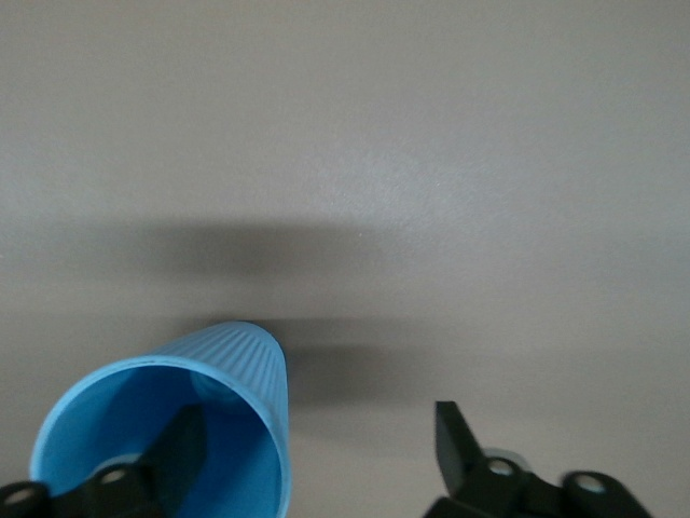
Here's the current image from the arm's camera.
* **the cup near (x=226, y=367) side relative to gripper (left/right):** Left
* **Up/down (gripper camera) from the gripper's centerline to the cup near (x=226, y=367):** Up
